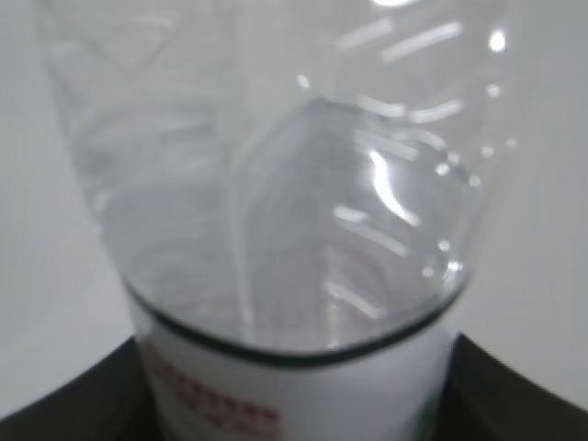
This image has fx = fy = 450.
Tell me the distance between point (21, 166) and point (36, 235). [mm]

45

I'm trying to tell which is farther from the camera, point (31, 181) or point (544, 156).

point (544, 156)

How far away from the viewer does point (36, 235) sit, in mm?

290

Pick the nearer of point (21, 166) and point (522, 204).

point (21, 166)

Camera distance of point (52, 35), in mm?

303

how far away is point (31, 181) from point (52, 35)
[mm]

100

